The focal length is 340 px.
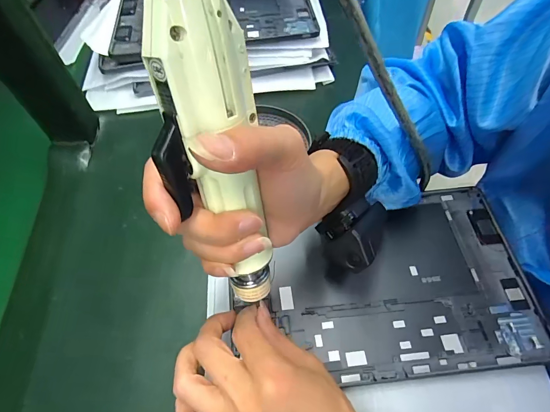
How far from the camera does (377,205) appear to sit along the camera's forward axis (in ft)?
0.955

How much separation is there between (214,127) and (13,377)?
27.0 cm

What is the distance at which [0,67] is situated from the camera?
1.004 feet

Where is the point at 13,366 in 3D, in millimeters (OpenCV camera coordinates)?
(-213, 131, 260)

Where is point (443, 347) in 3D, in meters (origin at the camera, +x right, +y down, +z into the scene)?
(0.134, 0.114, 0.263)

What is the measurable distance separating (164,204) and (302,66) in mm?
344

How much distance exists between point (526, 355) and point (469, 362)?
46 millimetres

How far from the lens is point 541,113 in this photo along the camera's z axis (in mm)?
252

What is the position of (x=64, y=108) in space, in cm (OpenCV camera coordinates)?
(-21.9, -10.0, 35.2)

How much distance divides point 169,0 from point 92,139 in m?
0.312

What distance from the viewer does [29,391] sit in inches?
9.63

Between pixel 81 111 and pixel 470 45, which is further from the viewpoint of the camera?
pixel 81 111

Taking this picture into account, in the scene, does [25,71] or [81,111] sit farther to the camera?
[81,111]

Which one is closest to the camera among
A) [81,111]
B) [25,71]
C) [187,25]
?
[187,25]

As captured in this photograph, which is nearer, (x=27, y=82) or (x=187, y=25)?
(x=187, y=25)

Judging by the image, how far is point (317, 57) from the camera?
43.5 centimetres

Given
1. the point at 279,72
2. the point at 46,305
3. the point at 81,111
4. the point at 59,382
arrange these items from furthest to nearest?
the point at 279,72, the point at 81,111, the point at 46,305, the point at 59,382

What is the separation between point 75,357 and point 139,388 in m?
0.059

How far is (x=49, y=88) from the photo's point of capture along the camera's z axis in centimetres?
33.4

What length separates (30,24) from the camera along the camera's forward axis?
303 millimetres

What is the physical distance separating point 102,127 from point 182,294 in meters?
0.240

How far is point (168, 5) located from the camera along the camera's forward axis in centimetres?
12.5

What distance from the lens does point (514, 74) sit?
262mm
